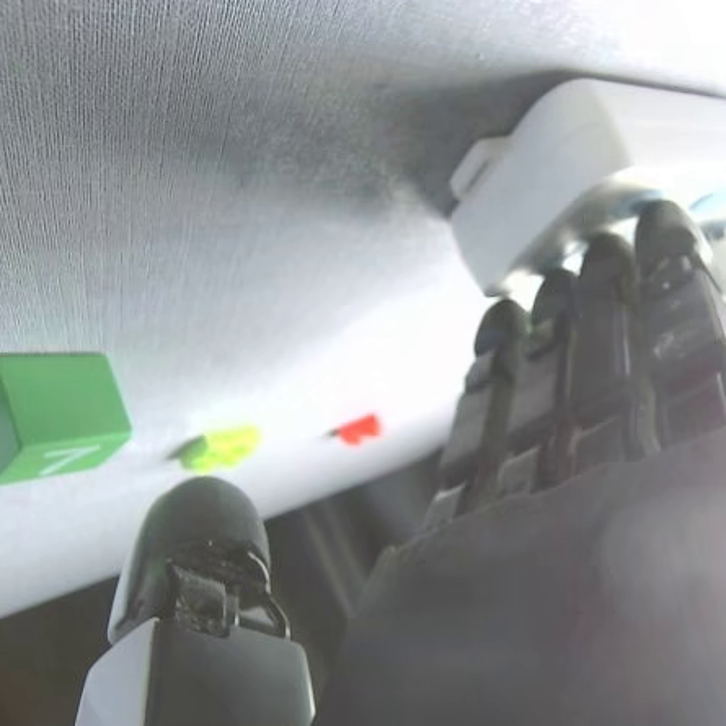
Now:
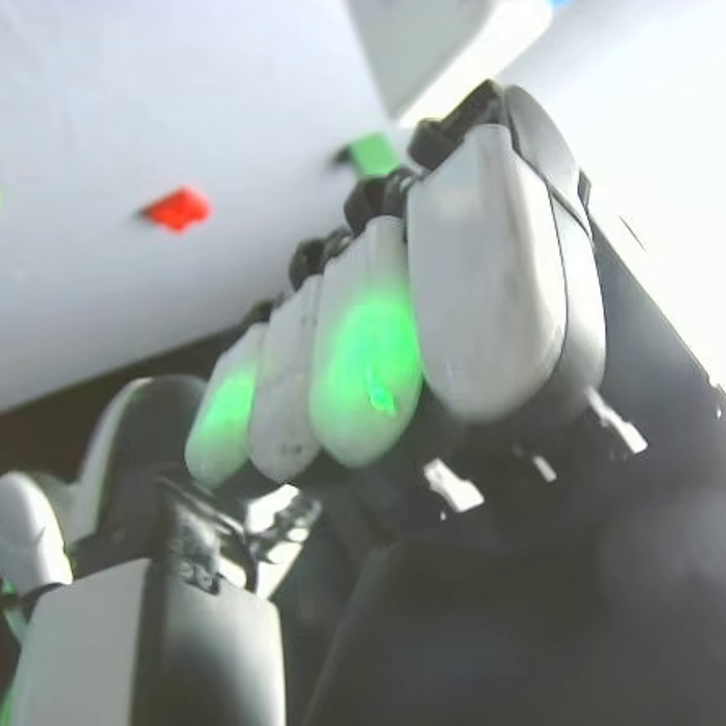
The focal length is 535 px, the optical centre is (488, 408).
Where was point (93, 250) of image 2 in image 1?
[278, 459]
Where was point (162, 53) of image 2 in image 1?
[435, 341]
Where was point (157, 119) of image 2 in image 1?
[396, 376]
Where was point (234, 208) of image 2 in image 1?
[393, 421]
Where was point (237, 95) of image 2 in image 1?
[456, 357]
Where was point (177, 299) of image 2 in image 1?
[299, 484]
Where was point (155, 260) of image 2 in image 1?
[311, 460]
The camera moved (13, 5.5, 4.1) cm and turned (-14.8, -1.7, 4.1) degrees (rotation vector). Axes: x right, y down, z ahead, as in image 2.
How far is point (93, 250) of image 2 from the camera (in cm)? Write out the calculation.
Match in image 1: (278, 459)
Lens distortion: small
With the camera's turn undone = (278, 459) rotated by (14.8, 1.7, -4.1) degrees = (294, 335)
Parallax in x = 294 - 93 = 201 px
Pixels from centre = 294 - 488 = -194 px
Depth = (focal length * move right - pixels from centre * move ahead) / parallax = (535 * 13 - (-194) * 4.1) / 201 = (6955 - (-795.4)) / 201 = 7750.4 / 201 = 38.6 cm
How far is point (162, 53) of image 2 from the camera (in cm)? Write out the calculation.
Match in image 1: (435, 341)
Lens distortion: small
With the camera's turn undone = (435, 341) rotated by (14.8, 1.7, -4.1) degrees = (438, 197)
Parallax in x = 438 - 162 = 276 px
Pixels from centre = 438 - 488 = -50 px
Depth = (focal length * move right - pixels from centre * move ahead) / parallax = (535 * 13 - (-50) * 4.1) / 276 = (6955 - (-205)) / 276 = 7160 / 276 = 25.9 cm
